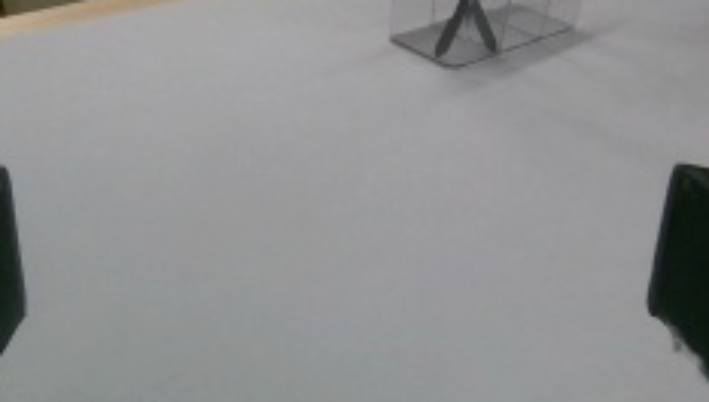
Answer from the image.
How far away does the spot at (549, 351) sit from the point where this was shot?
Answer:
23.0 centimetres
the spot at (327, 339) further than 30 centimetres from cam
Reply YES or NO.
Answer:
NO
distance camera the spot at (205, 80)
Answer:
36.8 centimetres
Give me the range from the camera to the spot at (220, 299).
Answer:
23.3 centimetres
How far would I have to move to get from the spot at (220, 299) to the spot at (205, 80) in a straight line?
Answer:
17.4 centimetres
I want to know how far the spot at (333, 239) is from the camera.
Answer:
26.6 centimetres
